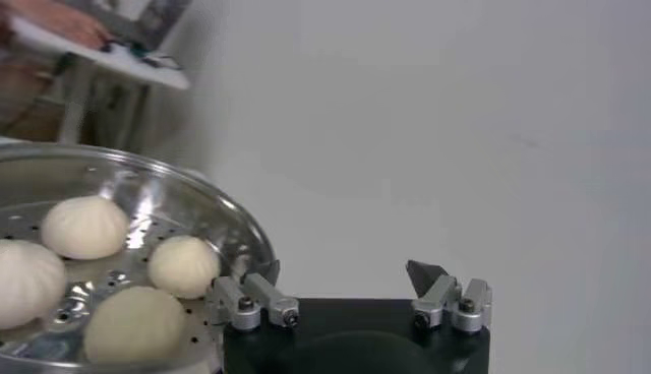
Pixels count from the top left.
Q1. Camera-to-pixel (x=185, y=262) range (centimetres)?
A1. 35.5 cm

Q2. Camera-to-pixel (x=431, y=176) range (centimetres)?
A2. 47.1 cm

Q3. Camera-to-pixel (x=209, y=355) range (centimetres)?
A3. 25.6 cm

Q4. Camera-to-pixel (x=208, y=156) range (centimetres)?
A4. 99.0 cm

